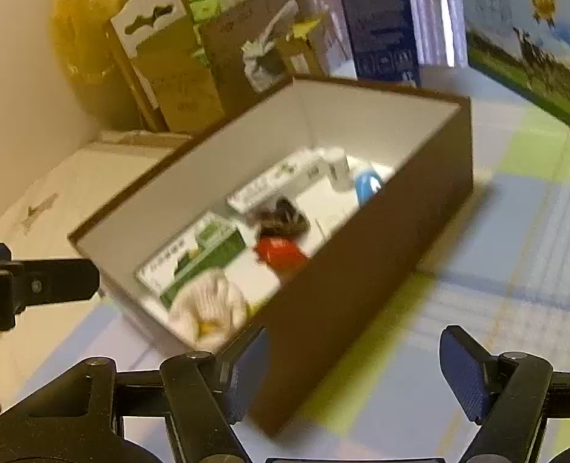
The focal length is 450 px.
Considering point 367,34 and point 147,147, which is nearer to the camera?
point 367,34

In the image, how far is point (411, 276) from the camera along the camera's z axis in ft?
1.36

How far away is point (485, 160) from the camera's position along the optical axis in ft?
1.67

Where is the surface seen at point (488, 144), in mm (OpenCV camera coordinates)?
(254, -110, 528)

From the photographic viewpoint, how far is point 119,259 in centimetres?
46.4

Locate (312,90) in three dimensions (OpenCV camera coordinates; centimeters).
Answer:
(3.2, -17.6, 55.3)

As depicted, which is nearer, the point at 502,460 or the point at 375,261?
the point at 502,460

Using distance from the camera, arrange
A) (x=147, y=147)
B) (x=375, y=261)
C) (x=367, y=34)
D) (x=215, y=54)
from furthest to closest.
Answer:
(x=147, y=147)
(x=215, y=54)
(x=367, y=34)
(x=375, y=261)

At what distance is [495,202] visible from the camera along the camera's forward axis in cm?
45.1

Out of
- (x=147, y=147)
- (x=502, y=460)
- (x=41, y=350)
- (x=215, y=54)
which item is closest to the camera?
(x=502, y=460)

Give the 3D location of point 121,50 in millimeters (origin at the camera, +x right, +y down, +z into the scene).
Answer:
(-569, -597, 1386)

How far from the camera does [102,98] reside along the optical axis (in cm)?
169.5

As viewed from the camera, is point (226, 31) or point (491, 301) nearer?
point (491, 301)

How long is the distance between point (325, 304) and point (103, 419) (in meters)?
0.27

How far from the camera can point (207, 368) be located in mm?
101

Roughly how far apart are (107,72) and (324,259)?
148.6cm

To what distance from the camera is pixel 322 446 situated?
1.032ft

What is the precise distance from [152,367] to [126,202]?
16.6 centimetres

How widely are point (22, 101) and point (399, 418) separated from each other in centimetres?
168.4

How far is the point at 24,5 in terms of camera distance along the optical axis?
4.337 ft

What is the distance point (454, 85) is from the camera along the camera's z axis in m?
0.67

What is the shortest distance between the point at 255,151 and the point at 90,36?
1.21m

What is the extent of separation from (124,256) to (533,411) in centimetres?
45.6
